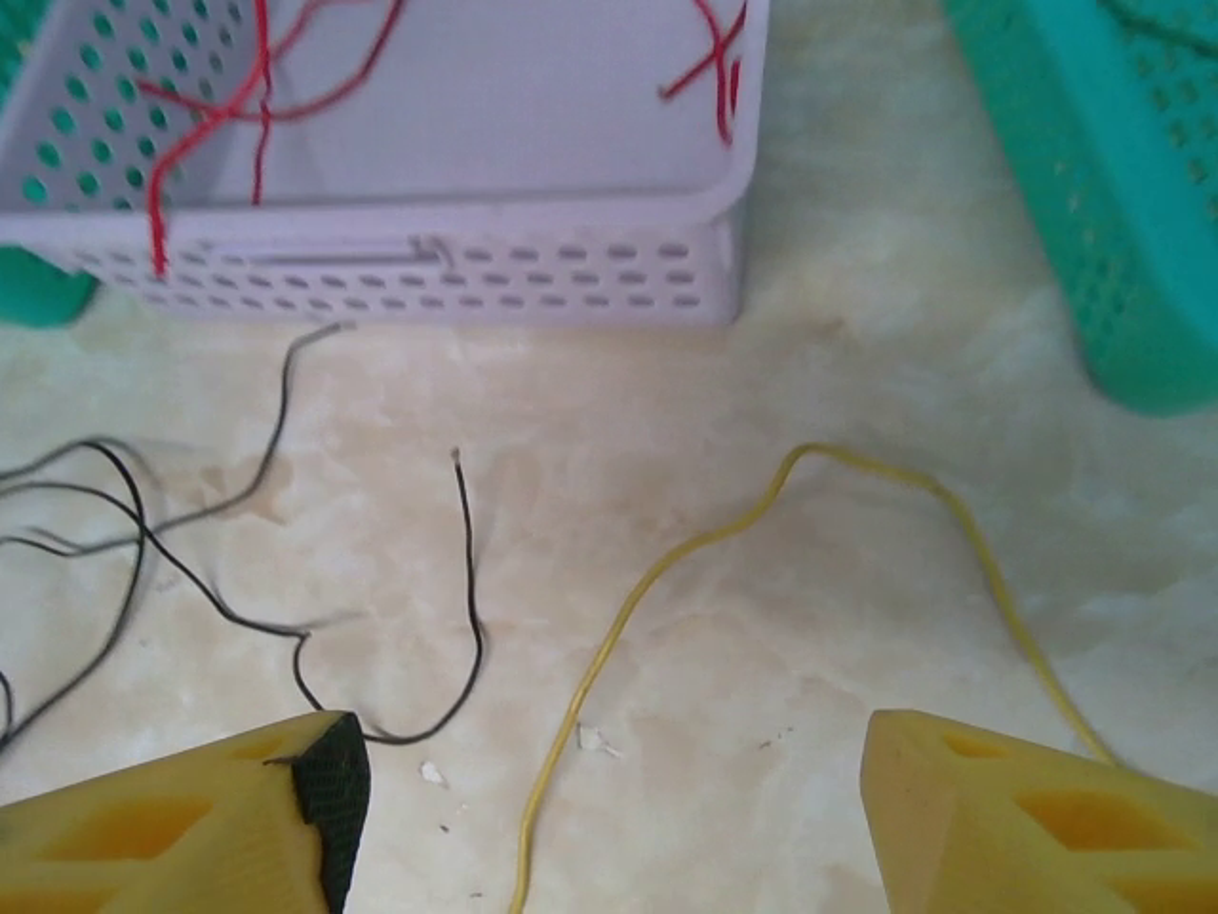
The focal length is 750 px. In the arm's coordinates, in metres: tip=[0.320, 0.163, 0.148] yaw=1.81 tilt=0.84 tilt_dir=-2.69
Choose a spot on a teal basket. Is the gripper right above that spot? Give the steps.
Teal basket: pixel (1097, 86)
Going straight down, the gripper lands at: (719, 751)
Error right in the image: about 0.091 m
Error up in the image: about 0.118 m
Image right, in the arm's axes = (cos(yaw), sin(yaw)) = (cos(1.81), sin(1.81)) = (-0.237, 0.972)
Image up, in the arm's axes = (-sin(yaw), cos(yaw)) = (-0.972, -0.237)
Move = error right * image right + error up * image up = 0.091 * (-0.237, 0.972) + 0.118 * (-0.972, -0.237) = (-0.136, 0.060) m
Target = tip + move = (0.320, 0.163) + (-0.136, 0.060) = (0.184, 0.223) m
Length of the move = sqrt((-0.136)^2 + 0.060^2) = 0.149 m
Lined up (within 0.02 m)? 0.149 >= 0.02, so no
